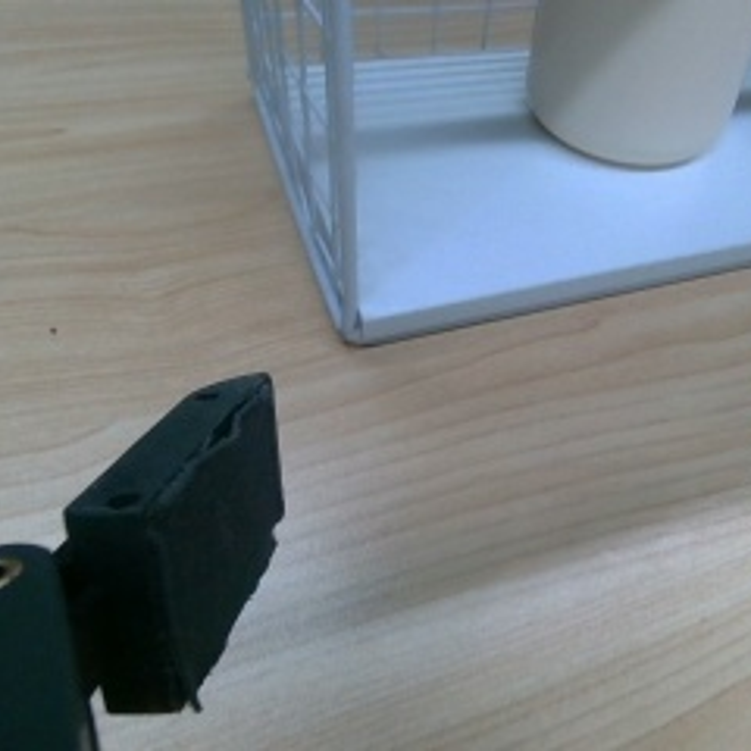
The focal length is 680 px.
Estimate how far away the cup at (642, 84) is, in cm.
25.2
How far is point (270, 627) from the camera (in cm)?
16.1
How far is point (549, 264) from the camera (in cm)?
22.8
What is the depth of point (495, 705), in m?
0.156
